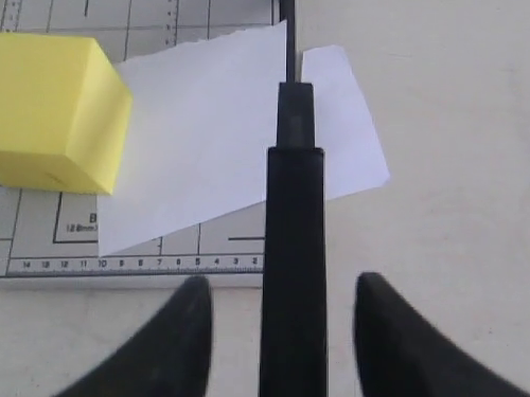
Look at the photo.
Should a planner that only sees the right half of the picture be able to grasp the white paper at column 355, row 164?
(1) no
(2) yes
2
If the board at column 33, row 238 were nudged away from the picture's centre line, which way would it travel, right or left?
(1) right
(2) left
2
To move the yellow cube at column 39, row 111 to the centre of the picture, should it be slid right or left?
(1) left
(2) right
2
